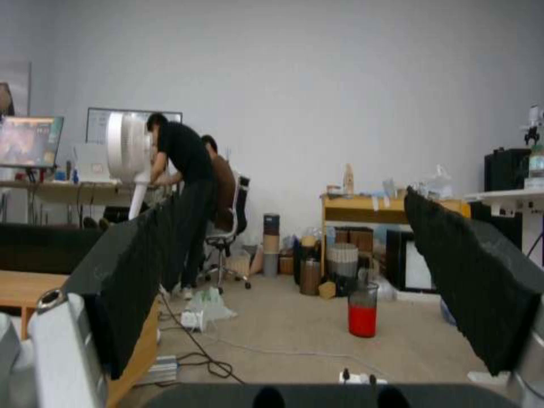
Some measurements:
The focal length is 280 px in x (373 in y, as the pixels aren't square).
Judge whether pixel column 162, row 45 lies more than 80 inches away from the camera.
Yes

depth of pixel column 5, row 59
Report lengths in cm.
Roughly 417.9 centimeters

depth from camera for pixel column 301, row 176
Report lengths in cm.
Roughly 377.5 centimeters

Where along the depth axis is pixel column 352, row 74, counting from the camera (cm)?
Roughly 382.6 centimeters

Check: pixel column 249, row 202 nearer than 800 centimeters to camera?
Yes

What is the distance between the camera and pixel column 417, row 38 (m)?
Roughly 3.795 meters

